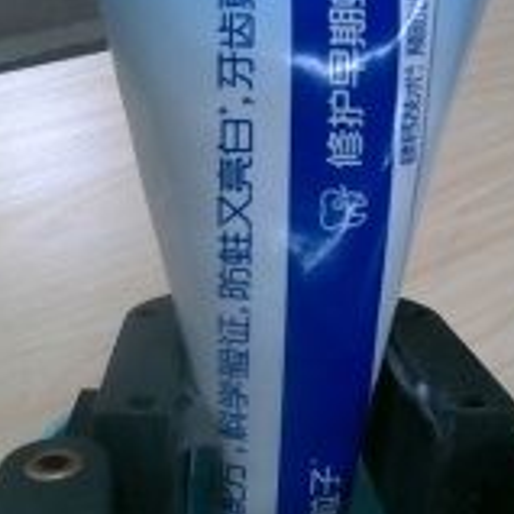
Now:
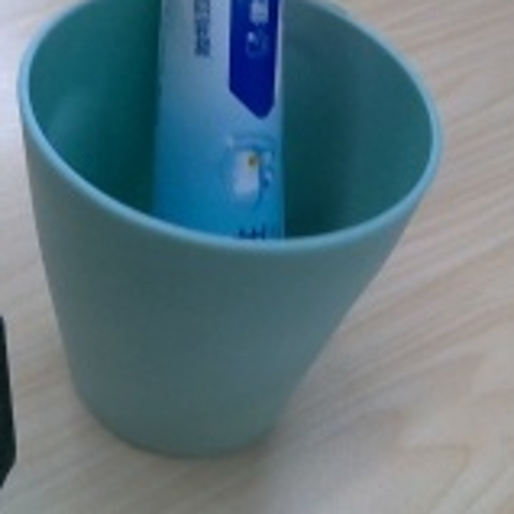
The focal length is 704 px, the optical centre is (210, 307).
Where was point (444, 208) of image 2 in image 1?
out of view
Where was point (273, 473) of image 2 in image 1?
out of view
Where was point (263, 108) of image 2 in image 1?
out of view
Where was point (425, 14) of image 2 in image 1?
[501, 192]
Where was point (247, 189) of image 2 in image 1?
out of view
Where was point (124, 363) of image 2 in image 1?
out of view
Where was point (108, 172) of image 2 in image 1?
out of view
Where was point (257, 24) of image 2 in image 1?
out of view
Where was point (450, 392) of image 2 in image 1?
out of view
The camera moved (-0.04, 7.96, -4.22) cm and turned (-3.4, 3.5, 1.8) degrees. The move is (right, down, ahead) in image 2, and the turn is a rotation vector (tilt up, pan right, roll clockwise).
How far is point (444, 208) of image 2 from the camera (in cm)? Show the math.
Same point in image 1: out of view, so can't triangulate
Estimated depth ≈ 28.3 cm
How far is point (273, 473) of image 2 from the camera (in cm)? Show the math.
Same point in image 1: out of view, so can't triangulate
Estimated depth ≈ 20.4 cm
